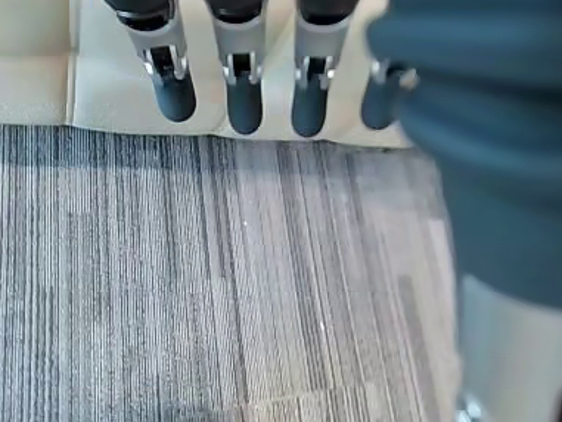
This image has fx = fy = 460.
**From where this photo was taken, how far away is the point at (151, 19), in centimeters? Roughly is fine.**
~13 centimeters

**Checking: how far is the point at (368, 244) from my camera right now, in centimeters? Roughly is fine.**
~70 centimeters

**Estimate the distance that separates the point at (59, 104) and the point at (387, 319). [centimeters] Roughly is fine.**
~52 centimeters

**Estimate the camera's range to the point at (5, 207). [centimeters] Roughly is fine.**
~58 centimeters

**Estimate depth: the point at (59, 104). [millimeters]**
~538 millimeters

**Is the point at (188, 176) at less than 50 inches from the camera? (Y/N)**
Y

